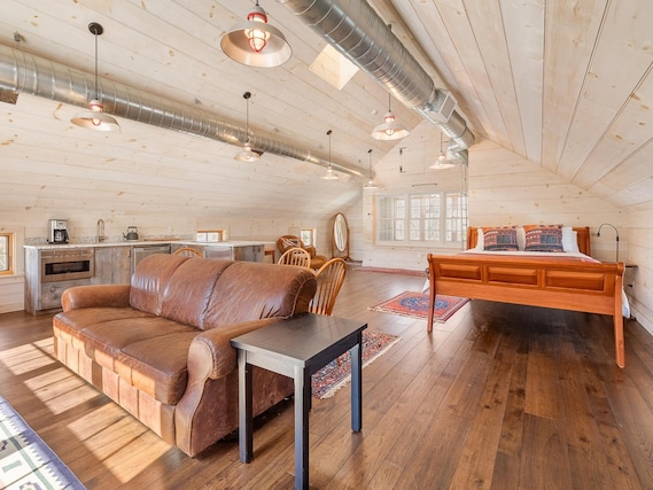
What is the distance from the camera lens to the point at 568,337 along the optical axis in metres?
3.48

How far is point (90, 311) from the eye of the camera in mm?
2490

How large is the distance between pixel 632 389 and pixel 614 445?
861 mm

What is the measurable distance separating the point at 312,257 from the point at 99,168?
4876 mm

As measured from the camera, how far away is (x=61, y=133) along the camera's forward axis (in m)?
3.51

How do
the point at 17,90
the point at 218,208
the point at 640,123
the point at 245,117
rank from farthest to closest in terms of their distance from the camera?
the point at 218,208
the point at 245,117
the point at 17,90
the point at 640,123

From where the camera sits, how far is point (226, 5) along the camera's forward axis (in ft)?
9.51

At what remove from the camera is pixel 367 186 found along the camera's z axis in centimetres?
690

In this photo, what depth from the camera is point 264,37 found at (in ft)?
5.23

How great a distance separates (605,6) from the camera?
1.13m

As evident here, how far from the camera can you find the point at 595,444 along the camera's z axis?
1795 millimetres

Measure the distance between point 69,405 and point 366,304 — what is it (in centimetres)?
354

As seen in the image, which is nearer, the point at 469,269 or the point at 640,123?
the point at 640,123

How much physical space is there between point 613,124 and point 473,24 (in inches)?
39.6

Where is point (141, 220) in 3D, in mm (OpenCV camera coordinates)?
(-3207, -421, 5661)

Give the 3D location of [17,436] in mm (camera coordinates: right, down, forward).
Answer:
(-1650, 1022, 1719)

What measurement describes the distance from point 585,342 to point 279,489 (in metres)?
3.30

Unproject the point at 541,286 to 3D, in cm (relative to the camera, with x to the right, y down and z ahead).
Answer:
(200, 39, 322)

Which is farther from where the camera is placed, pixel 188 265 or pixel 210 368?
pixel 188 265

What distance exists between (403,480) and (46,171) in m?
4.83

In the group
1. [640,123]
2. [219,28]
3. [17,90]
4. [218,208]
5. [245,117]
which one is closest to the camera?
[640,123]

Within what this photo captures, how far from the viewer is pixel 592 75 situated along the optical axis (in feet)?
5.30

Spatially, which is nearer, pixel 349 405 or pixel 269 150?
pixel 349 405
